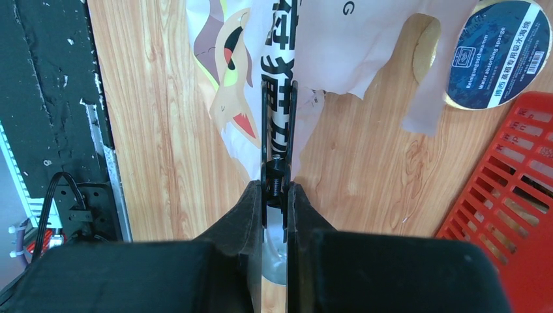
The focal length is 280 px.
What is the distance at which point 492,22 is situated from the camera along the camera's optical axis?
242 millimetres

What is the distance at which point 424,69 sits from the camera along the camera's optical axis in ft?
0.896

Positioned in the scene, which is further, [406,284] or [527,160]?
[527,160]

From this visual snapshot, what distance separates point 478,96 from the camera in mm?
270

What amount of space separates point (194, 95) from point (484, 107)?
29.9cm

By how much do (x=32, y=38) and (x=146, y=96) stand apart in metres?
0.118

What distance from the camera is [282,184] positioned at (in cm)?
14.0

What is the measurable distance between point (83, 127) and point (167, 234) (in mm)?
174

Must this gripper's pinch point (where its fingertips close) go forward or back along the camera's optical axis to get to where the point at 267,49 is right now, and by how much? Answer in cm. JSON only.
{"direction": "back", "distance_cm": 1.8}

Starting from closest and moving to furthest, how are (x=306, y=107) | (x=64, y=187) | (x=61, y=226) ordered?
1. (x=306, y=107)
2. (x=64, y=187)
3. (x=61, y=226)

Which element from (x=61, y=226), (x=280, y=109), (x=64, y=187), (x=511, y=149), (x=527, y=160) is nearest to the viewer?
(x=280, y=109)

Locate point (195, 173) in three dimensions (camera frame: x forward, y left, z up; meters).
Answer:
(0.349, 0.098, -0.023)

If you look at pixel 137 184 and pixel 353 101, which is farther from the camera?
pixel 137 184

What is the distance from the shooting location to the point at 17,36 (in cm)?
27.6

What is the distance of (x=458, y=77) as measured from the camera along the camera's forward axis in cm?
26.2

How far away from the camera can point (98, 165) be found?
0.342 m

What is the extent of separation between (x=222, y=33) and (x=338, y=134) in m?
0.183

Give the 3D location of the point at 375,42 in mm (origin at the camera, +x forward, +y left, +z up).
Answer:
(179, -66, 72)

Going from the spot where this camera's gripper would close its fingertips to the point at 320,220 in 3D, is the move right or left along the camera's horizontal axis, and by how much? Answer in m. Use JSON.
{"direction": "right", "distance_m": 0.022}

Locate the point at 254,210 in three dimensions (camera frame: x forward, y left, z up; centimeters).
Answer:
(10.3, 0.7, -2.0)

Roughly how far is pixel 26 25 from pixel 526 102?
511 millimetres

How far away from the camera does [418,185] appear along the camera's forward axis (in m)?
0.358

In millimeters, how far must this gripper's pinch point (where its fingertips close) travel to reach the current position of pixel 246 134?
54

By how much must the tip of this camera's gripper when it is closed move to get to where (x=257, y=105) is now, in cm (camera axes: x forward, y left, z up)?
(2.2, 0.4, 4.8)

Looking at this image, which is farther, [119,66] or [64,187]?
[64,187]

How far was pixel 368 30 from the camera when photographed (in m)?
0.170

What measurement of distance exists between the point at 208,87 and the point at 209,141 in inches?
4.08
